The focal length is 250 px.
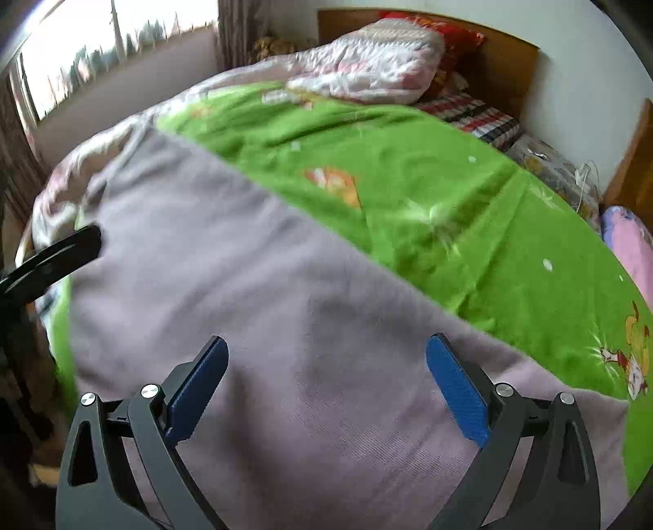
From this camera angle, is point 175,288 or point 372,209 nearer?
point 175,288

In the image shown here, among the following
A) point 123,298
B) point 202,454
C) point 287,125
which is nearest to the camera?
point 202,454

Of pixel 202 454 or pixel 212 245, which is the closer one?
pixel 202 454

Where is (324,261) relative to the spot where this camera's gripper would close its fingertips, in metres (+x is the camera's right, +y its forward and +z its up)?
(-0.003, 0.021, 0.041)

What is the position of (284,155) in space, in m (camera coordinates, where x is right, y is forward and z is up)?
(-0.043, 0.230, 0.114)

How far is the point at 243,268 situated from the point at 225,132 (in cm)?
20.8

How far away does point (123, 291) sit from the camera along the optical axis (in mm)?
142

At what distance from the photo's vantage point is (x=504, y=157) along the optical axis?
25.2 cm

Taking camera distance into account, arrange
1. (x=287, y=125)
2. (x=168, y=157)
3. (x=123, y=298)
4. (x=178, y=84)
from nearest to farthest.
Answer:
(x=123, y=298) < (x=168, y=157) < (x=287, y=125) < (x=178, y=84)

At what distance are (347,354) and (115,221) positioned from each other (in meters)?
0.256

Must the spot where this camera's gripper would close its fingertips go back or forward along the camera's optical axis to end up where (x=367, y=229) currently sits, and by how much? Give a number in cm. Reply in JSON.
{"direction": "forward", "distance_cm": 3.9}

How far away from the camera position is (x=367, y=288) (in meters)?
0.139

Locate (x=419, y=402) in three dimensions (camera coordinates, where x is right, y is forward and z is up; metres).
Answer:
(0.045, 0.105, -0.065)

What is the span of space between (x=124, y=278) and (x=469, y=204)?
291mm

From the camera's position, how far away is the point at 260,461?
3.51 inches

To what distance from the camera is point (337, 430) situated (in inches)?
3.92

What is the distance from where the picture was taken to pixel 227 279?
0.145 metres

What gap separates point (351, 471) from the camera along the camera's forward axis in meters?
0.087

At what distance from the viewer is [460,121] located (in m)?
0.747

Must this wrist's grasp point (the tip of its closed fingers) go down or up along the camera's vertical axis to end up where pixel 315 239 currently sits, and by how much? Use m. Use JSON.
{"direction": "up", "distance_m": 0.056}

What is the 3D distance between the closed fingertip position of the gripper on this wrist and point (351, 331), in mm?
12

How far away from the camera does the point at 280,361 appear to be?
0.119 metres

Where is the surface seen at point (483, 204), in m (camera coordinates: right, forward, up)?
(0.141, 0.193, 0.059)

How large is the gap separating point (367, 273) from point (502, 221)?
0.472 ft

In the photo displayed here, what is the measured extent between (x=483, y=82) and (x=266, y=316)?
1502 mm

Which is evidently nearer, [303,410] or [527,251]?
[303,410]

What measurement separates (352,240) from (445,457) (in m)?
0.140
